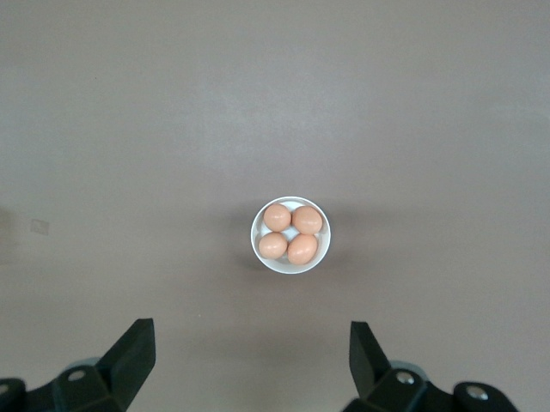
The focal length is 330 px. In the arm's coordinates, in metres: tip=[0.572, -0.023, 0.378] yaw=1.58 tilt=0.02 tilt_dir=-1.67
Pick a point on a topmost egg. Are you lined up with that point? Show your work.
Topmost egg: pixel (278, 216)
Spot straight below the gripper: (271, 222)
Gap right in the picture: about 0.010 m
Gap up in the picture: about 0.009 m
Picture right, in the arm's axes = (cos(yaw), sin(yaw)) = (cos(1.58), sin(1.58)) = (-0.009, 1.000)
Picture up, in the arm's axes = (-sin(yaw), cos(yaw)) = (-1.000, -0.009)
Move = gap right * picture right + gap up * picture up = 0.010 * (-0.009, 1.000) + 0.009 * (-1.000, -0.009) = (-0.009, 0.010) m
Goal = tip + move = (0.572, -0.023) + (-0.009, 0.010) = (0.563, -0.013) m
Distance to move = sqrt((-0.009)^2 + 0.010^2) = 0.013 m
Lined up (within 0.02 m)? 0.013 < 0.02, so yes
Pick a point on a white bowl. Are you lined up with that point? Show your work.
White bowl: pixel (279, 265)
Spot straight below the gripper: (271, 222)
Gap right in the picture: about 0.011 m
Gap up in the picture: about -0.071 m
Picture right, in the arm's axes = (cos(yaw), sin(yaw)) = (cos(1.58), sin(1.58)) = (-0.009, 1.000)
Picture up, in the arm's axes = (-sin(yaw), cos(yaw)) = (-1.000, -0.009)
Move = gap right * picture right + gap up * picture up = 0.011 * (-0.009, 1.000) + (-0.071) * (-1.000, -0.009) = (0.071, 0.012) m
Goal = tip + move = (0.572, -0.023) + (0.071, 0.012) = (0.643, -0.011) m
Distance to move = sqrt(0.071^2 + 0.012^2) = 0.072 m
Lined up (within 0.02 m)? 0.072 >= 0.02, so no
